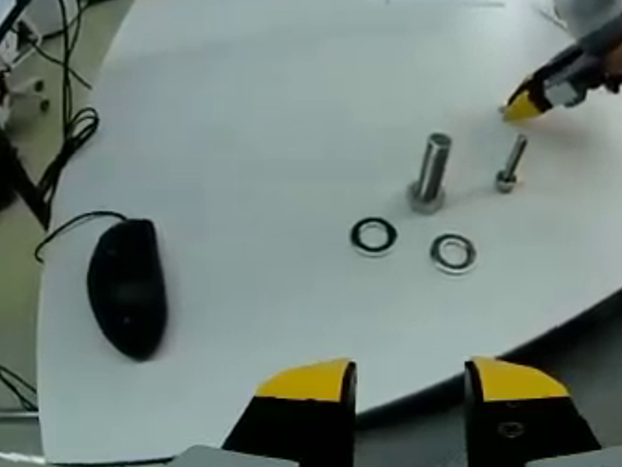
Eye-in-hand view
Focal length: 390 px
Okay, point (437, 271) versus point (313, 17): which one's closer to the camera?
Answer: Point (437, 271)
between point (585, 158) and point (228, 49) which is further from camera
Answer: Point (228, 49)
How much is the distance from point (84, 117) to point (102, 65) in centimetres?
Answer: ~14.4 cm
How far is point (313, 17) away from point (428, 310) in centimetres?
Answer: ~50.1 cm
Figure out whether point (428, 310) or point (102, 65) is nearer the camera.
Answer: Point (428, 310)
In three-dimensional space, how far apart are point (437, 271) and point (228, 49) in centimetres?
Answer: ~41.9 cm
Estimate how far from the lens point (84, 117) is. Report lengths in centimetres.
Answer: ~42.6 cm
